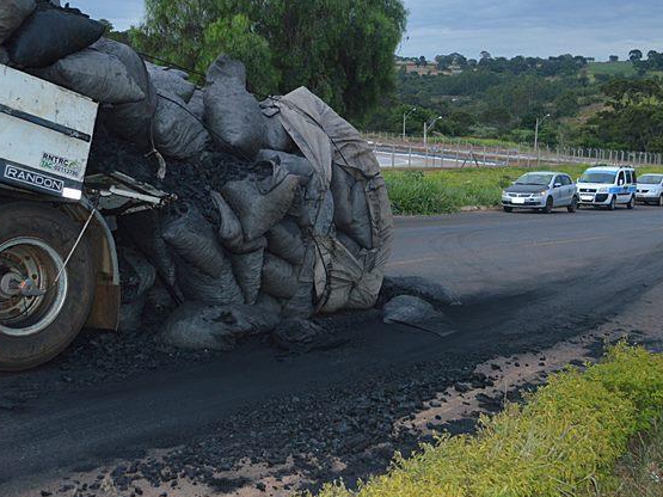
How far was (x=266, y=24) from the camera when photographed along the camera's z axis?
2587 cm

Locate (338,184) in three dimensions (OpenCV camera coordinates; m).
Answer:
(0.08, -0.71, 8.39)

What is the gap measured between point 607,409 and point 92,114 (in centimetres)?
439

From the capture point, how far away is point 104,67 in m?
6.06

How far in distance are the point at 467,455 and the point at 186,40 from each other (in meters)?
24.1

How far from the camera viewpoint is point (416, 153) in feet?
200

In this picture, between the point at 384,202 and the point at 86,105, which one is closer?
the point at 86,105

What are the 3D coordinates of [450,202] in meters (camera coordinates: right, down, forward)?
(4.08, -1.57, 25.72)

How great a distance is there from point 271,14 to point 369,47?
11.8 ft

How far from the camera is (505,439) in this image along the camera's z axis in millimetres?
4316

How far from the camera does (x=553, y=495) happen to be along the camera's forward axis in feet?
12.5

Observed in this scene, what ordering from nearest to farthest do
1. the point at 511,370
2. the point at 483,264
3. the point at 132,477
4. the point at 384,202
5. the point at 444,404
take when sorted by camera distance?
the point at 132,477 < the point at 444,404 < the point at 511,370 < the point at 384,202 < the point at 483,264

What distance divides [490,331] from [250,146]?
11.1ft

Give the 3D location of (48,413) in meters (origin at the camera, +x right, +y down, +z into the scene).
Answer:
(-1.92, 1.12, 5.24)

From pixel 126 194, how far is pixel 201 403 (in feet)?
6.17

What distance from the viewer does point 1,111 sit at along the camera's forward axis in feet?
18.2

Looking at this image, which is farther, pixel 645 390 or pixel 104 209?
pixel 104 209

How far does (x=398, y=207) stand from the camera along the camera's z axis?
23.6 metres

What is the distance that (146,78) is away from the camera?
6565 millimetres

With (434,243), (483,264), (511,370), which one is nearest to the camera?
(511,370)

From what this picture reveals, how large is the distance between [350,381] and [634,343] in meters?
3.80

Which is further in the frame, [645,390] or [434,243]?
[434,243]

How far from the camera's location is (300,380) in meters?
6.27
